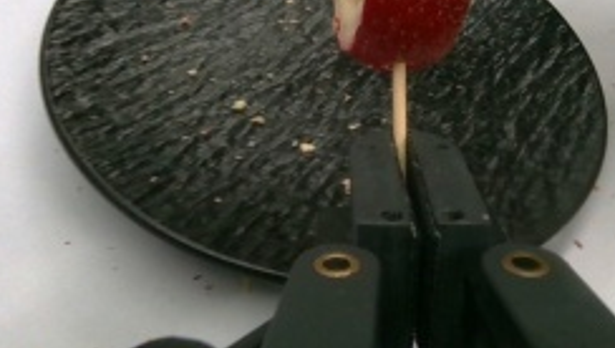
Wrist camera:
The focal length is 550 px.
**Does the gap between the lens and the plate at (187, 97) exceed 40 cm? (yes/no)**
No.

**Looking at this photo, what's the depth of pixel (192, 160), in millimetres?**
174 mm.

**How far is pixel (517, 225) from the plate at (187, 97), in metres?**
0.118 m.

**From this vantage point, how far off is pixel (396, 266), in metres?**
0.079 m.

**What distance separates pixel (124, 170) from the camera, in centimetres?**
16.1 cm.

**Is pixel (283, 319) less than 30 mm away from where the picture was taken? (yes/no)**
No.

